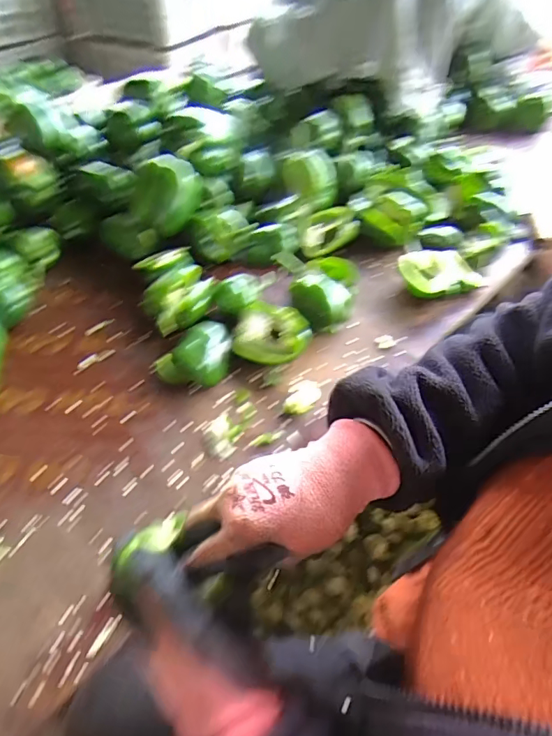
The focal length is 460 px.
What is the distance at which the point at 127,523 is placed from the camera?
0.474 metres

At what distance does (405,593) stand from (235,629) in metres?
0.184

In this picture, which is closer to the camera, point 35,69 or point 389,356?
point 389,356

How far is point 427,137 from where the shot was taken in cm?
83.6

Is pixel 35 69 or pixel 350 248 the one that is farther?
pixel 35 69

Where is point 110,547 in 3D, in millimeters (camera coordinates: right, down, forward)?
(-167, 182, 458)

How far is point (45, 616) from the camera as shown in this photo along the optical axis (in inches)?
16.21

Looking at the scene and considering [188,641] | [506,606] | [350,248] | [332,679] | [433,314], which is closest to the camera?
[506,606]

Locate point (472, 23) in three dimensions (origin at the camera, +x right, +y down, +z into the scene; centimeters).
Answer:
(30.5, -53.6, 74.5)

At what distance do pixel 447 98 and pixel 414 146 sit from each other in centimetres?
13.3

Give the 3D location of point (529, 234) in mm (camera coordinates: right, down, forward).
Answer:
(419, -220, 778)

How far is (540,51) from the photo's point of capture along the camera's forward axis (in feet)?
2.995

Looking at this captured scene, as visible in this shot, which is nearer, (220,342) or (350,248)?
(220,342)

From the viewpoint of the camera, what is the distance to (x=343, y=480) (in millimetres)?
300

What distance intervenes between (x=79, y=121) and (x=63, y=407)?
47.7 cm

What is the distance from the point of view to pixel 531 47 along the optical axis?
897 millimetres

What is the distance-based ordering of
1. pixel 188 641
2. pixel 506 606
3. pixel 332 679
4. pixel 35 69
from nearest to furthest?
pixel 506 606 → pixel 188 641 → pixel 332 679 → pixel 35 69

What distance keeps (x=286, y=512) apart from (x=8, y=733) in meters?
0.312

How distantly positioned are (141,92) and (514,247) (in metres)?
0.712

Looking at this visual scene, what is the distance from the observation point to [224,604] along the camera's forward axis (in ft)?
0.972

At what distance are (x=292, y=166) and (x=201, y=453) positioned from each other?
50.0cm

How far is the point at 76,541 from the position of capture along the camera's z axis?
460 millimetres

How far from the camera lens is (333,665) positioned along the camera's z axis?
1.245 ft
